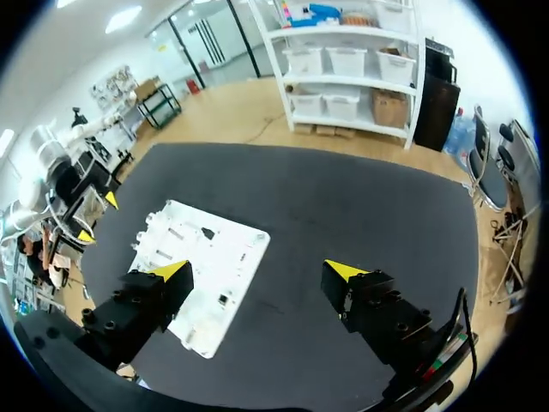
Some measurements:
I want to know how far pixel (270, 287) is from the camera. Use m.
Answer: 0.265m
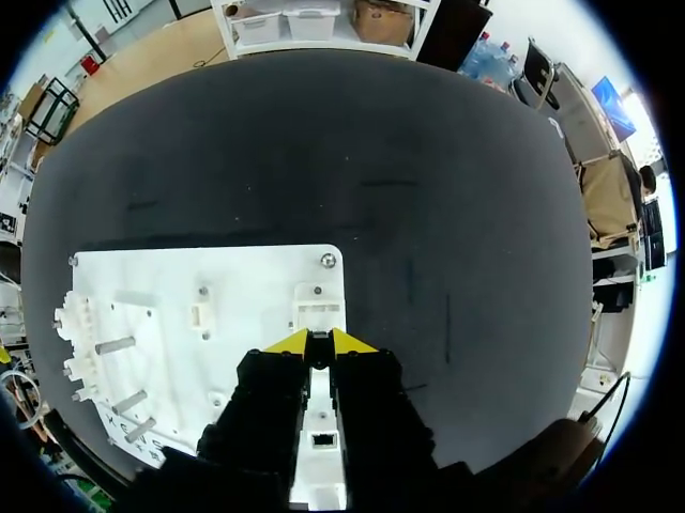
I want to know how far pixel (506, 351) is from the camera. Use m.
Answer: 0.146m
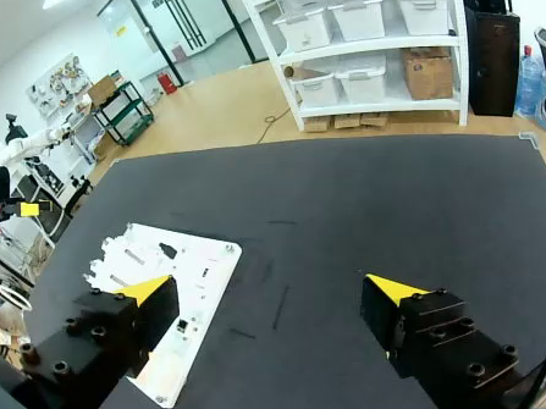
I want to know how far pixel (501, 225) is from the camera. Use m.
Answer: 0.222m
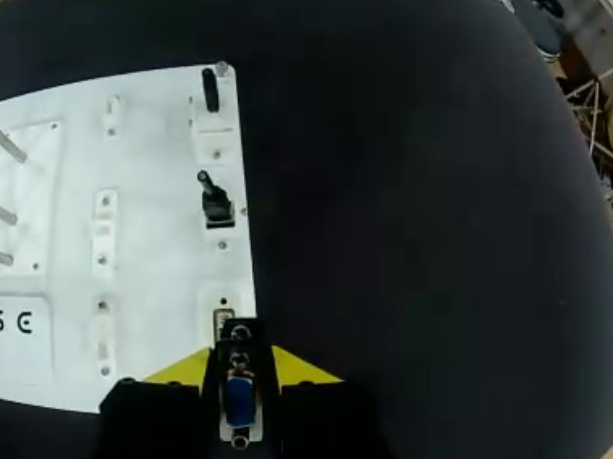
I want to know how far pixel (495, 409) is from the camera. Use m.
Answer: 0.213m
